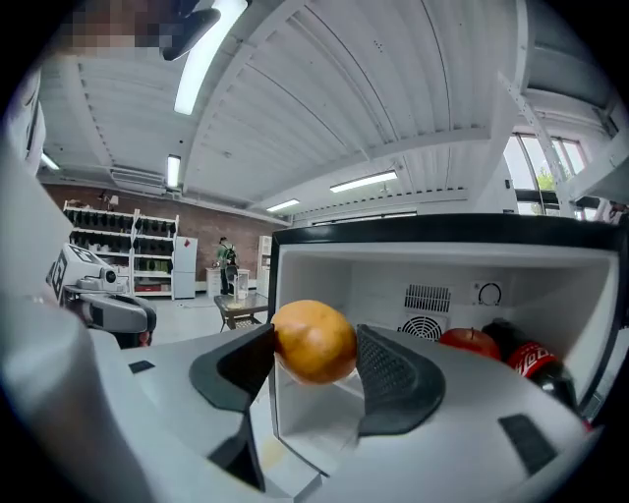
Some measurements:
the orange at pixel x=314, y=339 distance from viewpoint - 0.09 m
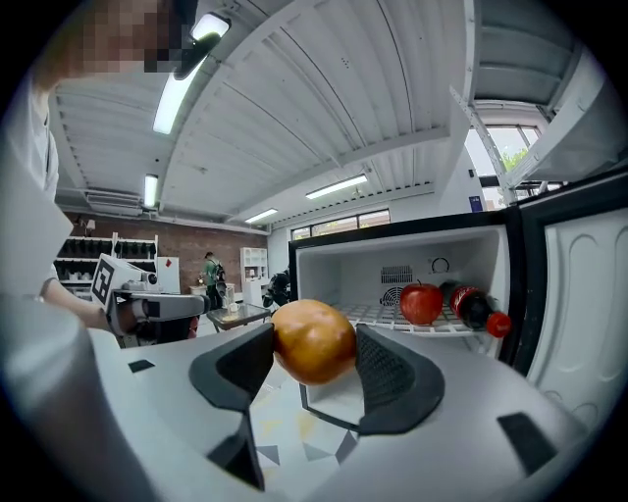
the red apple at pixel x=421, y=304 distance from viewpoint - 0.20 m
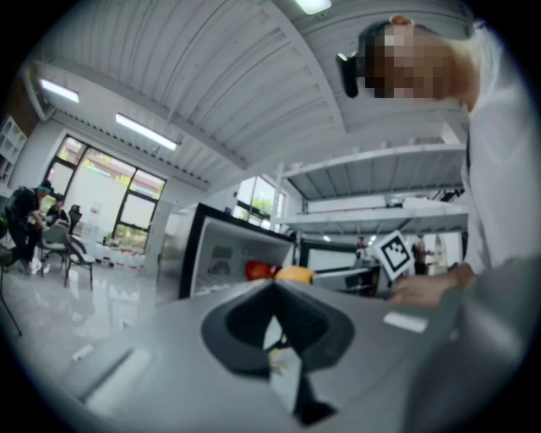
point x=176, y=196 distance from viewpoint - 3.03 m
